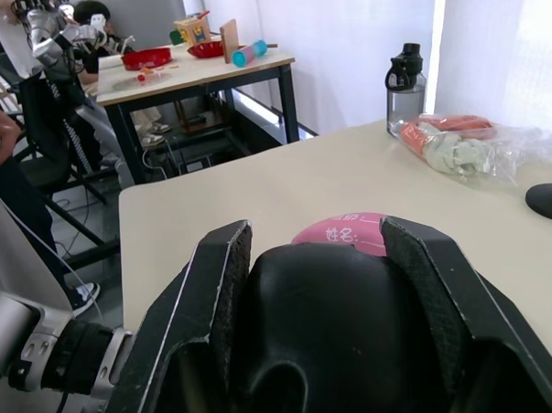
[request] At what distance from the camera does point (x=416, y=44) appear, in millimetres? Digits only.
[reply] 731
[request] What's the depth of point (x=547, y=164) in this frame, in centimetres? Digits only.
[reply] 63.6
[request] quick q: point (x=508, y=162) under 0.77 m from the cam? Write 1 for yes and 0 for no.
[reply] 1
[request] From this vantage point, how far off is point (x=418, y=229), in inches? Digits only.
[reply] 3.1
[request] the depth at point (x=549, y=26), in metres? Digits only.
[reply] 0.614
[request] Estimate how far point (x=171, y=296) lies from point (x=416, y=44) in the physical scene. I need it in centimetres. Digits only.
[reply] 81.3
